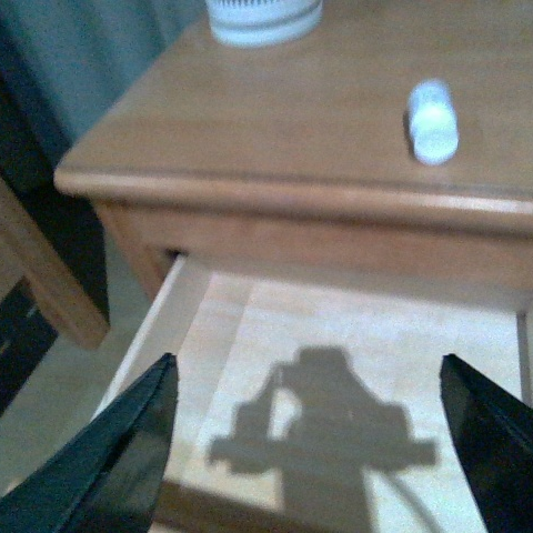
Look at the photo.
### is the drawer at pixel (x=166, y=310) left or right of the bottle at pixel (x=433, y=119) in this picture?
Left.

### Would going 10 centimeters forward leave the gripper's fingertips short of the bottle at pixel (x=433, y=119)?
Yes.

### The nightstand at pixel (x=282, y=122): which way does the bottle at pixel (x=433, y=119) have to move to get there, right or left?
Left.

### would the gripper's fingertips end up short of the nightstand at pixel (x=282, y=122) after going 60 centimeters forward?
No.

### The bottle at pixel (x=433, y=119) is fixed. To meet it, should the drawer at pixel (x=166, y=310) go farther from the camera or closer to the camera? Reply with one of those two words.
Closer.

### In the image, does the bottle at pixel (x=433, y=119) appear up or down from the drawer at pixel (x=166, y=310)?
Up.

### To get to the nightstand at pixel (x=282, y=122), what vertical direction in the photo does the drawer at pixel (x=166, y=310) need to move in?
Up.

